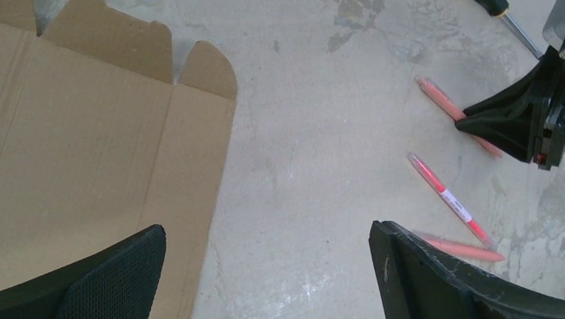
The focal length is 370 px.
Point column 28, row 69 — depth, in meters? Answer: 0.248
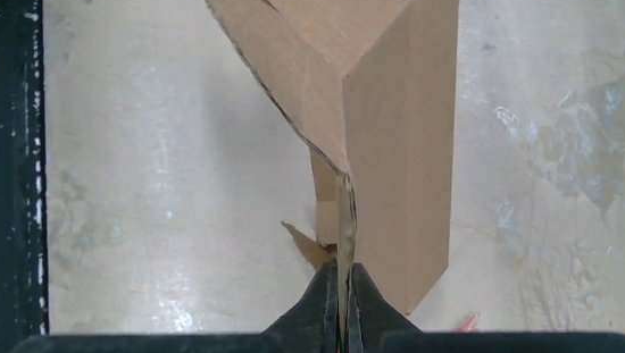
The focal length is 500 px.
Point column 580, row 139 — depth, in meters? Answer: 0.378
